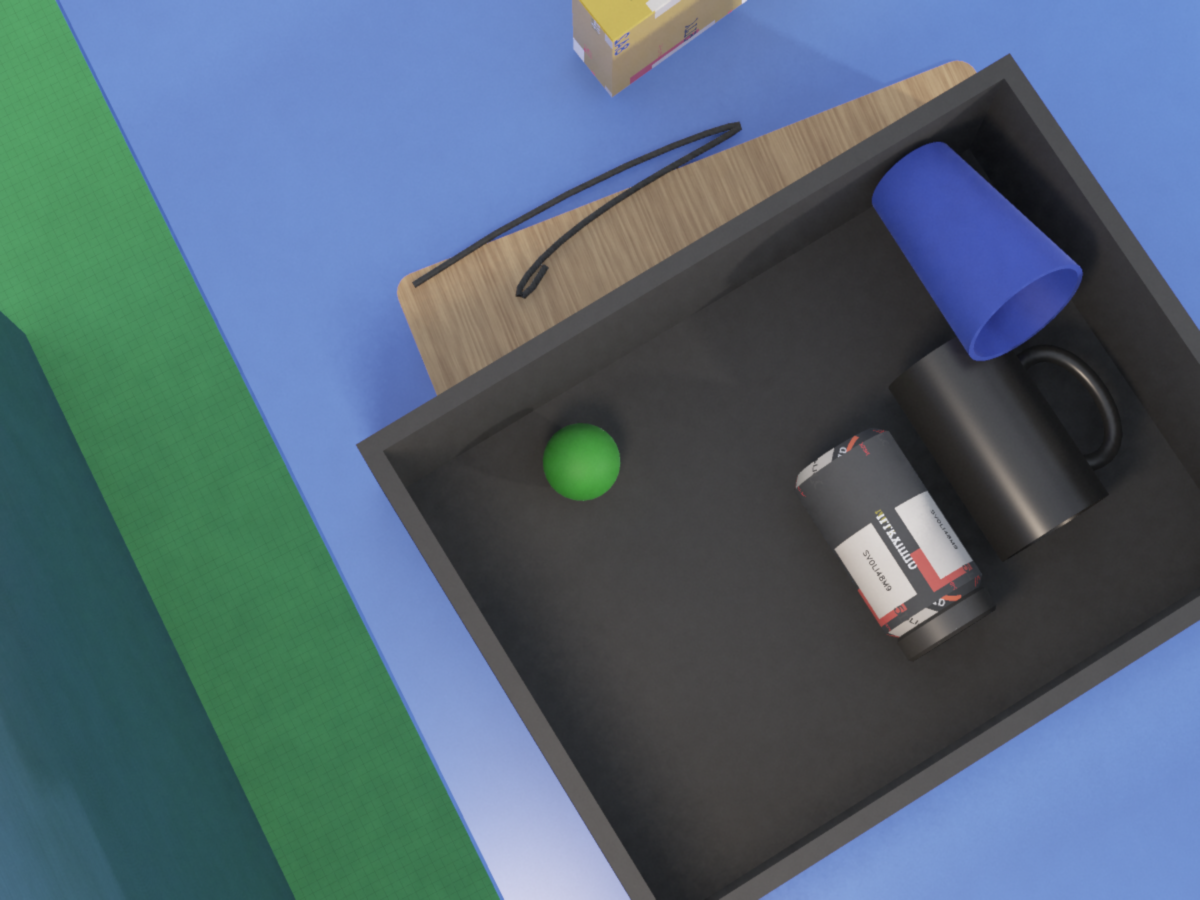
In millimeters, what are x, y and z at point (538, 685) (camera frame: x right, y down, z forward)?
(-34, 130, 1243)

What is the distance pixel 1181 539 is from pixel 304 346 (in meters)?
0.51

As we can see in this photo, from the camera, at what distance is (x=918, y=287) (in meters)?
1.28

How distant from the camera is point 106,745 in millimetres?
1530

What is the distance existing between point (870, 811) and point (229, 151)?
1.740ft

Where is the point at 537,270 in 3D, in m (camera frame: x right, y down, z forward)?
(-0.036, -0.103, 1.289)

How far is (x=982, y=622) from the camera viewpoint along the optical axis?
1.25 meters

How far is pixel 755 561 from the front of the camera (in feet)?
4.12

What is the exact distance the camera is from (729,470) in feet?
4.15

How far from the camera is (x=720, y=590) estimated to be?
4.108ft

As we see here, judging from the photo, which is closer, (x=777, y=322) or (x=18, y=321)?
(x=777, y=322)

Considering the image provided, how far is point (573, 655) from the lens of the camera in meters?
1.25

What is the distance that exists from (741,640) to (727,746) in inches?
2.32

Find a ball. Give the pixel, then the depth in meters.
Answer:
(581, 461), 1.223 meters

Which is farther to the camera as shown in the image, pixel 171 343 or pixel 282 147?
pixel 171 343

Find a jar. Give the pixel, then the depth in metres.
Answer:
(894, 542), 1.196 metres

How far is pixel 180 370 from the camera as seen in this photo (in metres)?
2.15

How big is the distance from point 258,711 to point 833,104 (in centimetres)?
100.6

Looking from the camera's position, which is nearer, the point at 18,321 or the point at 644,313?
the point at 644,313
